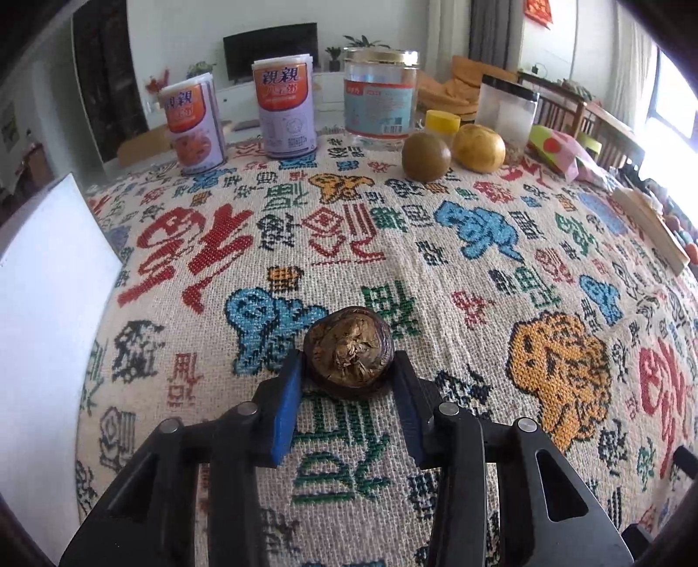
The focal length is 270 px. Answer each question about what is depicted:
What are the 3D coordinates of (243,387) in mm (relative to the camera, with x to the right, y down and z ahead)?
(-50, 48, 119)

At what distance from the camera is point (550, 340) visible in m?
0.129

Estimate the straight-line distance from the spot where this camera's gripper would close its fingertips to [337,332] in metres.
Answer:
0.027

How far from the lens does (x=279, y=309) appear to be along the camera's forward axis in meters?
0.149

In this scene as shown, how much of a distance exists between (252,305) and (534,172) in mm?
385

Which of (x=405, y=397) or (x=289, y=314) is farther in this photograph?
(x=289, y=314)

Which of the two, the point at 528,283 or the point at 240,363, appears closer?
the point at 240,363

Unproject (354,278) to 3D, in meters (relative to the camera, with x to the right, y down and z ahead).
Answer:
(0.005, -0.006, 0.163)

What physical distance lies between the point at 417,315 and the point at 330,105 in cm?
257.5

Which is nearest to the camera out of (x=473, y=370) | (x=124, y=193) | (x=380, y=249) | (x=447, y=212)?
(x=473, y=370)

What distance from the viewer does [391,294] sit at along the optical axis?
0.505 ft

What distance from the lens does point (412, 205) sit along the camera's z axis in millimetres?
212

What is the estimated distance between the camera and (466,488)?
0.142 feet

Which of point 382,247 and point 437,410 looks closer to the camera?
point 437,410

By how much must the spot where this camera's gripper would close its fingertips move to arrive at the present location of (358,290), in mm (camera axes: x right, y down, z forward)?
(8, -34, 26)

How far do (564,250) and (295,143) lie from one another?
0.290 metres

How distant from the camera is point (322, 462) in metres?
0.098

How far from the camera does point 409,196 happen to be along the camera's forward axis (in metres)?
0.222

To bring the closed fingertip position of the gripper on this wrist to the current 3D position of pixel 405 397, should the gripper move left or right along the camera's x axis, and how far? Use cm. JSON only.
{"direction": "right", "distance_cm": 2.0}

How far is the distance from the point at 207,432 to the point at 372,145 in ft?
1.034

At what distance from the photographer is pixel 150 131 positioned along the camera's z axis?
169.8 cm

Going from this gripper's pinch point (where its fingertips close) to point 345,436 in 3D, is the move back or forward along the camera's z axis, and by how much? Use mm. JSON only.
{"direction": "back", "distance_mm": 25}

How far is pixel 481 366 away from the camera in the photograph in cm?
12.4

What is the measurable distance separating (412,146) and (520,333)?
0.589ft

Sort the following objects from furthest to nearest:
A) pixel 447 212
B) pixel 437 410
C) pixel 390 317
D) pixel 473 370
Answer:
pixel 447 212 > pixel 390 317 > pixel 473 370 > pixel 437 410

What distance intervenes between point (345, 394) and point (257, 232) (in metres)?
0.138

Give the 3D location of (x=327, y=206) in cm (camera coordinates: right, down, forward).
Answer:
(-1.5, -6.7, 21.2)
